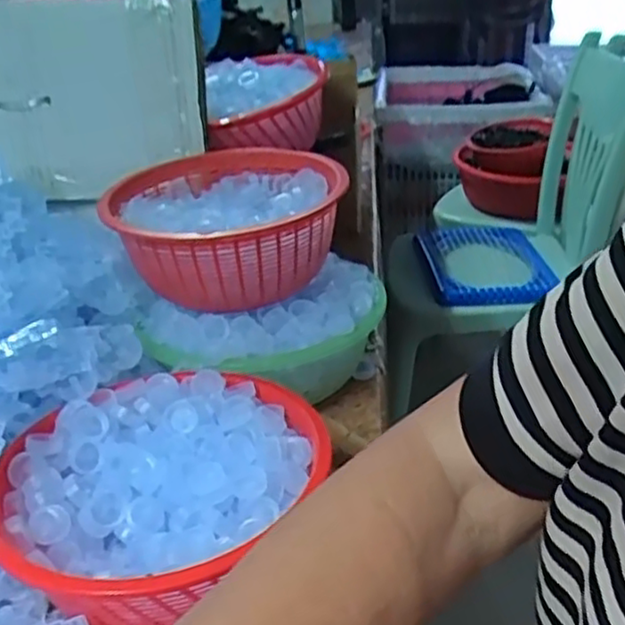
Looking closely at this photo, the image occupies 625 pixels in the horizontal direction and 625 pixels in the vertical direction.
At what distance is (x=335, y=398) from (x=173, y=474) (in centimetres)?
20.5

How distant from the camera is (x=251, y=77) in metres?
0.786

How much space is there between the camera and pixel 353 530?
269mm

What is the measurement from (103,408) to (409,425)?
0.687ft

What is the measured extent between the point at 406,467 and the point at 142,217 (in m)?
0.301

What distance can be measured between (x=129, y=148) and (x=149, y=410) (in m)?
0.490

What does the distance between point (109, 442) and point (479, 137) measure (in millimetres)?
1685

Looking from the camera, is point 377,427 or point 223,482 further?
point 377,427

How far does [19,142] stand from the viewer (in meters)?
0.740

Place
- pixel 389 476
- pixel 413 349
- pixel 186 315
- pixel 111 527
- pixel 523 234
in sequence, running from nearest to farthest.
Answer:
pixel 389 476, pixel 111 527, pixel 186 315, pixel 413 349, pixel 523 234

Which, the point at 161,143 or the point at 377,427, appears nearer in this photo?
the point at 377,427

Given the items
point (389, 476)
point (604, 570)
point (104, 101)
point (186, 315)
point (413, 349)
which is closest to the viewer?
point (604, 570)

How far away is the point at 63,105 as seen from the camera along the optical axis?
704 millimetres

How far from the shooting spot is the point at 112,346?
0.485 m

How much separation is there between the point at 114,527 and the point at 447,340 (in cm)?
103.7

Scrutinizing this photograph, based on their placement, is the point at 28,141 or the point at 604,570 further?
the point at 28,141

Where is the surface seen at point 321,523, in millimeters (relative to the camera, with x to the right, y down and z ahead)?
(4, 82, 273)

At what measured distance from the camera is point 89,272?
54.8cm

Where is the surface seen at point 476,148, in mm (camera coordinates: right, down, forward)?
(436, -435, 1895)

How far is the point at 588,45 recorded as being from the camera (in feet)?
5.226

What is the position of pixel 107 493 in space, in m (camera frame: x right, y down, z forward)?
(-0.113, 0.100, 0.395)

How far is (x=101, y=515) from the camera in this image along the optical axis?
391mm

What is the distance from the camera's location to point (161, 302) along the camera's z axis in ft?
1.847
